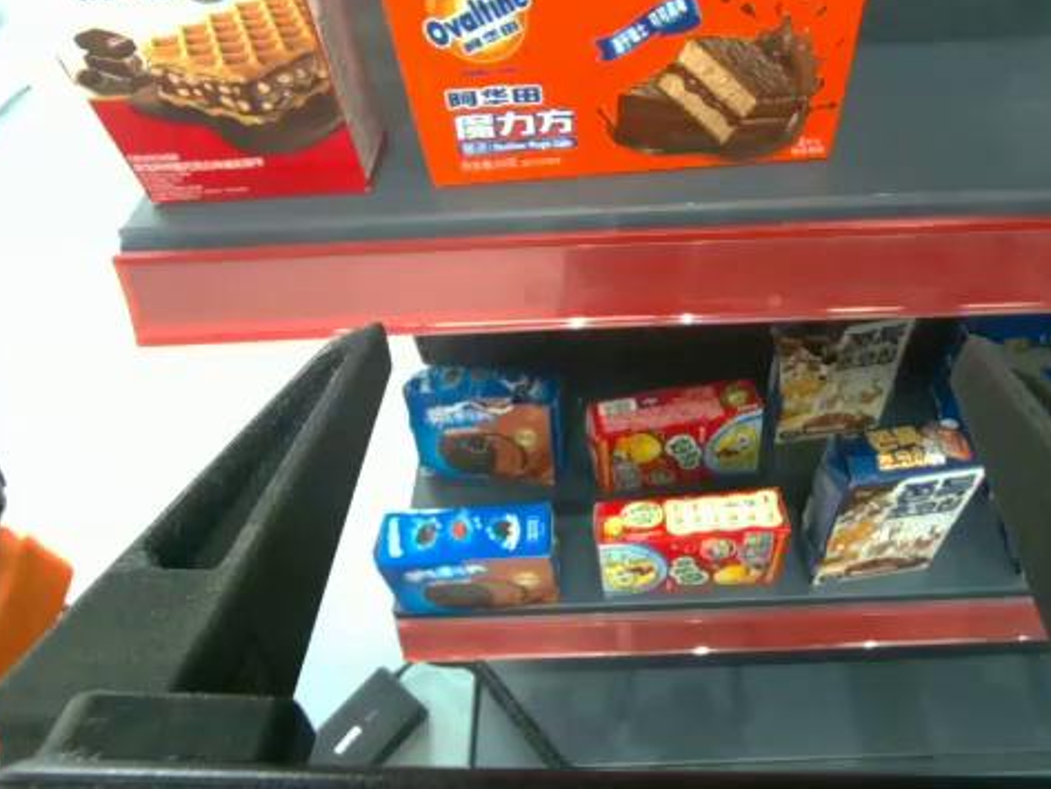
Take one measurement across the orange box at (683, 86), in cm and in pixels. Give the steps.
True size ≈ 15.8 cm
Endpoints: (407, 86), (845, 86)
Size in the image = 845 − 407 = 438 px
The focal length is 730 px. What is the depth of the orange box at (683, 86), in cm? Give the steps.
Distance = focal length × true size ÷ size in the image = 730 × 15.8 ÷ 438 = 26.3 cm
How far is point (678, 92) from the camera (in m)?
0.264
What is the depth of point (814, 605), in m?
0.601
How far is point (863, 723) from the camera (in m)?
0.907
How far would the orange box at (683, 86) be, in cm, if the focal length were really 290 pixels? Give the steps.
Distance = focal length × true size ÷ size in the image = 290 × 15.8 ÷ 438 = 10.5 cm
